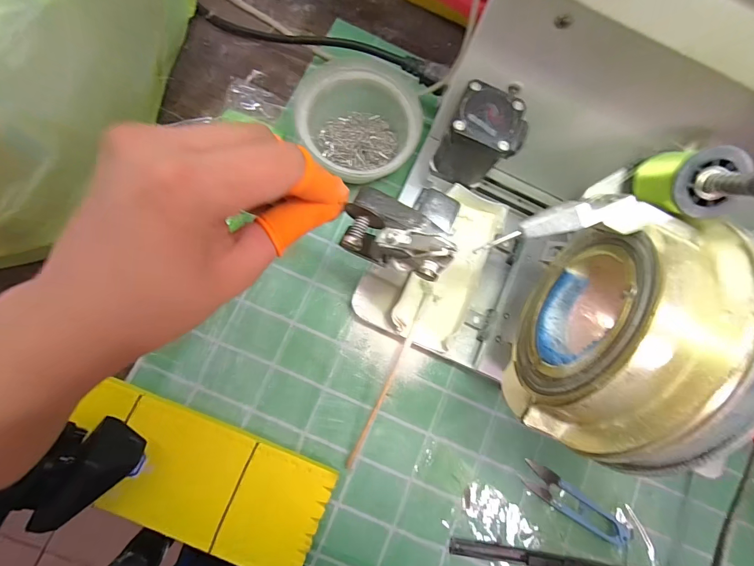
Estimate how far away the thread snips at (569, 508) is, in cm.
29.6
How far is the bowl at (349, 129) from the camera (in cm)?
30.3
